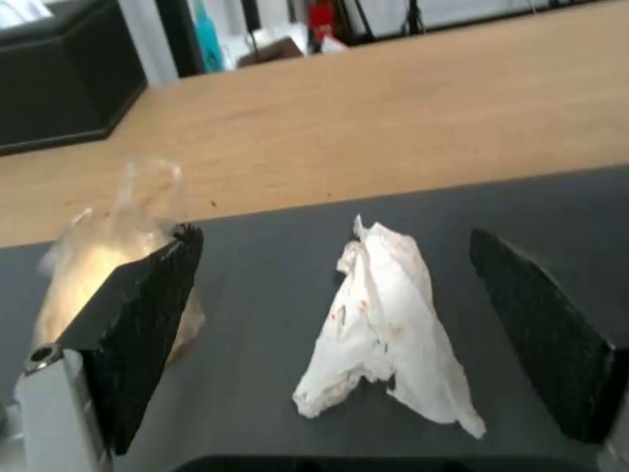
(1) Which is further into the scene, pixel (428, 354) or pixel (534, 36)?
Solution: pixel (534, 36)
(2) What's the camera's distance to pixel (473, 373), in cm? Digits only.
Solution: 15.3
(3) Depth reading at pixel (500, 350), in cm? Digits only.
Solution: 15.8
(4) what is distance of pixel (601, 245) to the camera
Give it in cm. Digits only.
Solution: 18.4
(5) Depth to pixel (534, 144), please. Give it in cm. Digits only.
Solution: 24.6
(6) Find the distance between pixel (228, 204) and the camera. Give it in cm. Digits only.
Solution: 26.0
(7) Tell me how far it is between pixel (428, 354) and pixel (534, 36). Give it in cm. Digits only.
Solution: 34.8
